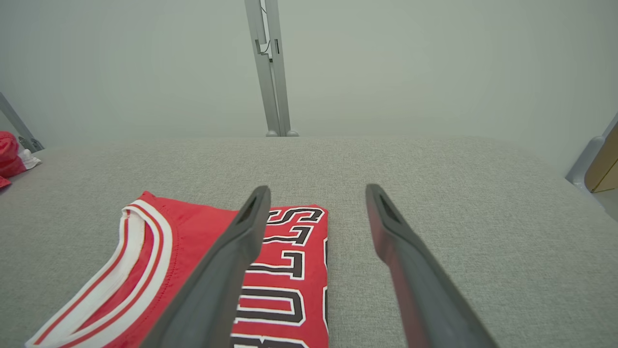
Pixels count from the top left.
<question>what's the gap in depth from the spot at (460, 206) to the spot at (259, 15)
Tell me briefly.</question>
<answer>About 30.1 centimetres.</answer>
